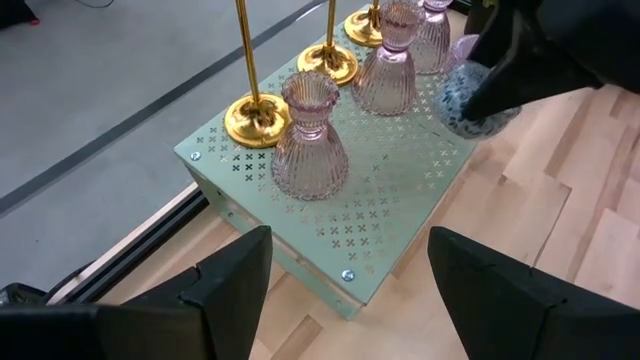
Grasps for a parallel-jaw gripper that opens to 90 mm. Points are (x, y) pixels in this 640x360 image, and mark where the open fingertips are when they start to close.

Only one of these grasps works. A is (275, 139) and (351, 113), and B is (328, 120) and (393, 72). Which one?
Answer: A

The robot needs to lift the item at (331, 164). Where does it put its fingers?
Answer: [[268, 128], [351, 128]]

